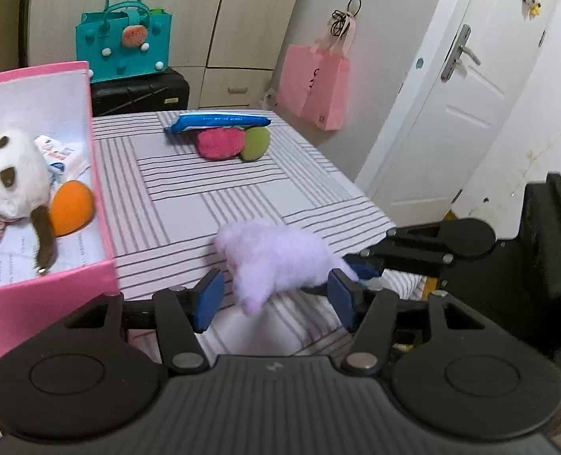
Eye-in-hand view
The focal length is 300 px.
Operator: Report the depth value at pixel <221, 156>.
a) 10cm b) 36cm c) 5cm d) 19cm
Robot: b)
Operator: Camera distance of the black case at <139, 92>?
a) 109cm b) 52cm c) 75cm
Robot: c)
Operator: If you stretched a string from the green ball at <256, 143> straight to the blue pack at <218, 121>, how long would it be?
a) 20cm b) 11cm c) 6cm
Robot: c)
